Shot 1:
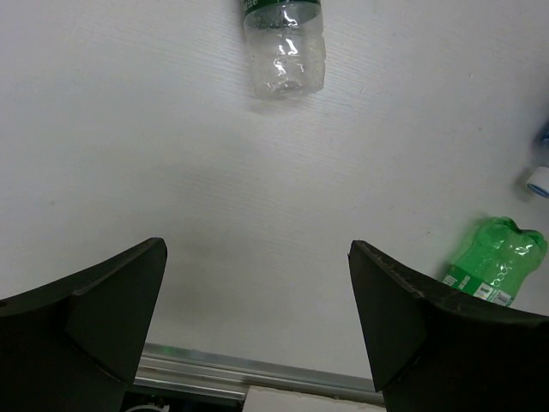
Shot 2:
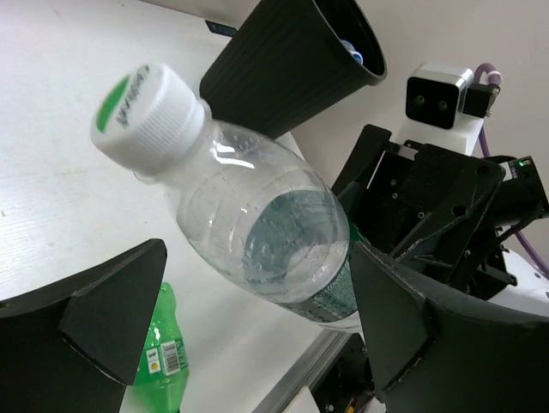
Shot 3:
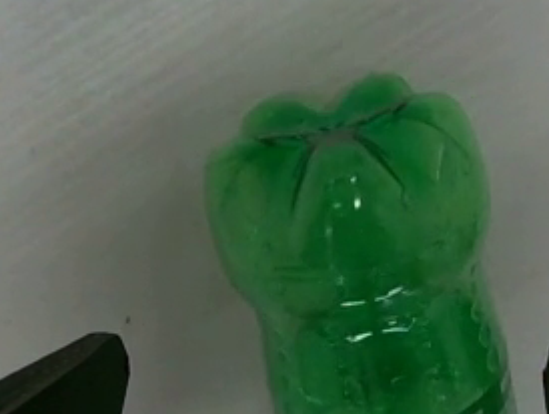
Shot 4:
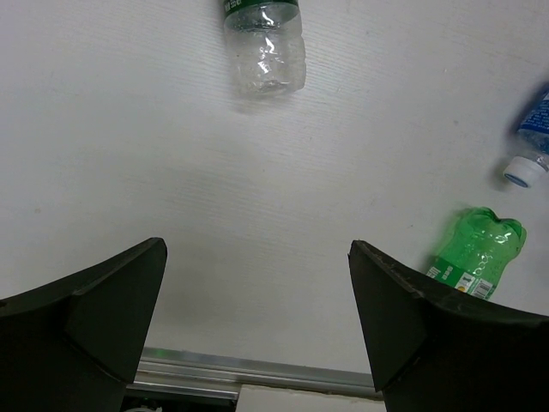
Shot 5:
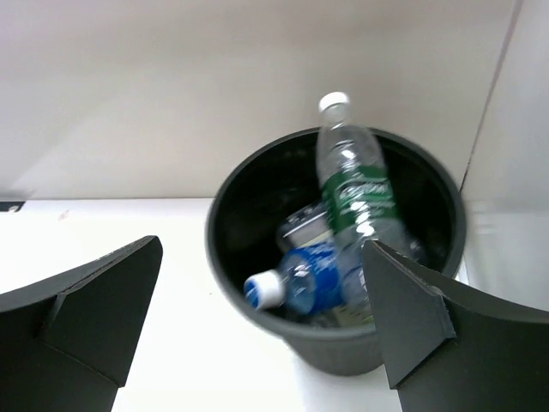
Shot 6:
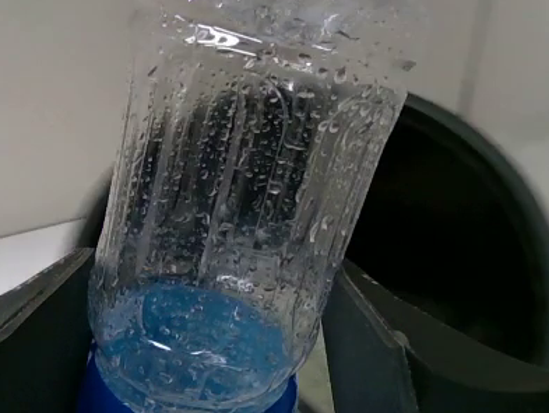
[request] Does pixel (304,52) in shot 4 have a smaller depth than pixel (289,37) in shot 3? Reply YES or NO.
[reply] NO.
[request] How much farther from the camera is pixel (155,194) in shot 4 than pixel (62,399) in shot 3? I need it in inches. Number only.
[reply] 7.9
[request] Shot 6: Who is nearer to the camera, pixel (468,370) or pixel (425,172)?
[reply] pixel (468,370)
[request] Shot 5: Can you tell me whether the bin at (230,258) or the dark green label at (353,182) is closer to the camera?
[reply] dark green label
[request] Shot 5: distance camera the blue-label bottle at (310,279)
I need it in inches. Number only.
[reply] 11.5
